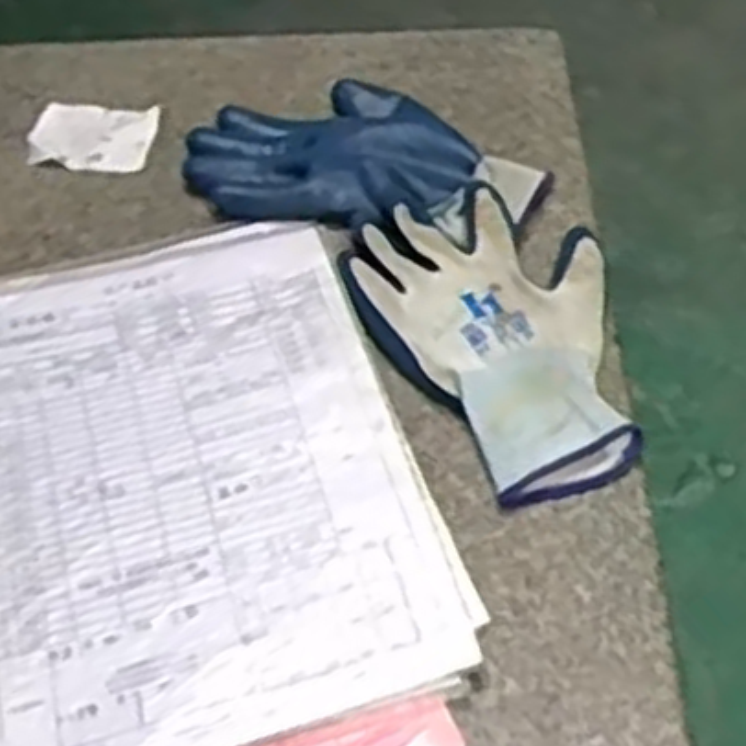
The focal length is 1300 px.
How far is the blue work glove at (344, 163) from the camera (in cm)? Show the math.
Edges: (185, 139), (552, 179)
True size ≈ 22.9 cm
Apparent size = √((552 - 185)² + (179 - 139)²) = 369 px
Depth = focal length · true size / apparent size = 1300 · 22.9 / 369 = 80.7 cm
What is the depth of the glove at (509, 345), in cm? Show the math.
Edges: (473, 184), (561, 498)
True size ≈ 17.6 cm
Apparent size = √((561 - 473)² + (498 - 184)²) = 326 px
Depth = focal length · true size / apparent size = 1300 · 17.6 / 326 = 70.2 cm
